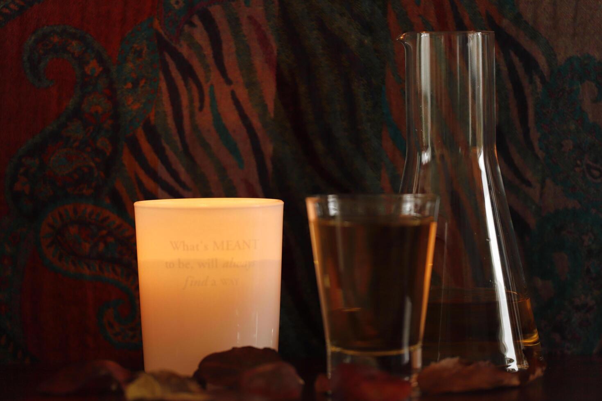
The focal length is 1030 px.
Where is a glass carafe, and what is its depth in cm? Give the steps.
Pixel: (466, 204)
Edges: (440, 34), (490, 361)
Size in pixels = √((490 − 440)² + (361 − 34)²) = 331 px
Real size ≈ 19.3 cm
Depth = focal length × real size ÷ size in pixels = 1030 × 19.3 ÷ 331 = 60.1 cm
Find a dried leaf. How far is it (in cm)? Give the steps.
Pixel: (472, 376)
Edges: (417, 378), (542, 375)
Size in pixels = √((542 − 417)² + (378 − 375)²) = 125 px
Real size ≈ 6.7 cm
Depth = focal length × real size ÷ size in pixels = 1030 × 6.7 ÷ 125 = 55.2 cm
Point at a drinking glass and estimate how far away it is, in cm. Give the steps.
Pixel: (374, 277)
Edges: (371, 196), (378, 367)
Size in pixels = √((378 − 371)² + (367 − 196)²) = 171 px
Real size ≈ 9.0 cm
Depth = focal length × real size ÷ size in pixels = 1030 × 9.0 ÷ 171 = 54.2 cm
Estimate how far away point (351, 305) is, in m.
0.538
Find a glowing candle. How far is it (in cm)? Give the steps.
Pixel: (207, 277)
Edges: (178, 372), (231, 198)
Size in pixels = √((231 − 178)² + (372 − 198)²) = 182 px
Real size ≈ 10.3 cm
Depth = focal length × real size ÷ size in pixels = 1030 × 10.3 ÷ 182 = 58.3 cm
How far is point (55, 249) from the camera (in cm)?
65.8
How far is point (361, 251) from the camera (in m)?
0.535
